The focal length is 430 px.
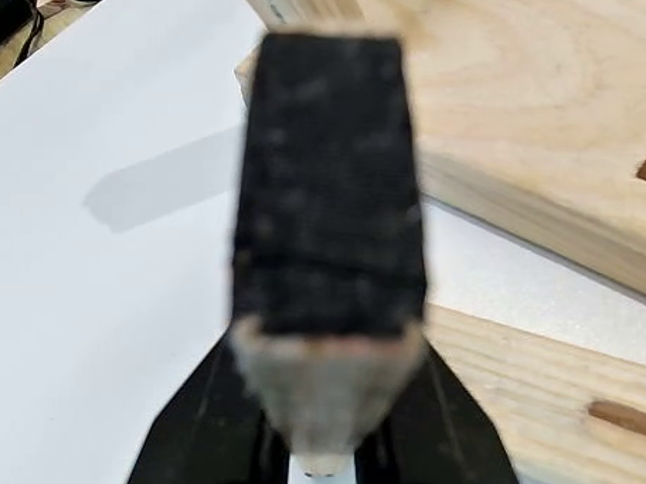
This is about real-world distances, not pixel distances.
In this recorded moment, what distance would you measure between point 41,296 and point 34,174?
3.51 inches

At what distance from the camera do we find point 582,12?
0.548 feet

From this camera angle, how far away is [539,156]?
142 mm

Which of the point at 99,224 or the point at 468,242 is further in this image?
the point at 99,224

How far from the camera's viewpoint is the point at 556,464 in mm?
110

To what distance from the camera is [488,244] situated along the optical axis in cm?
15.6

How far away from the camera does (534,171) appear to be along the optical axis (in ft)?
0.46

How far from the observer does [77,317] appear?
0.20 meters

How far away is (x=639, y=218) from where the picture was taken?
0.401 feet

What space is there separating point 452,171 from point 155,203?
0.481 ft

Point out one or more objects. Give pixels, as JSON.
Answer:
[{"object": "short crossbar", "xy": [327, 218]}]

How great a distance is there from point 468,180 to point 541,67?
0.163 feet

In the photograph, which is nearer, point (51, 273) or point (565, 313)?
point (565, 313)

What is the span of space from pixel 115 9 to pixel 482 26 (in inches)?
10.92

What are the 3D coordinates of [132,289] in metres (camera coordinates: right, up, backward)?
(-0.088, -0.022, -0.197)

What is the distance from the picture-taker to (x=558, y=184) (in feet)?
0.44

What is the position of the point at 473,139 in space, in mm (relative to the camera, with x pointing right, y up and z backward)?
(52, 35, -152)
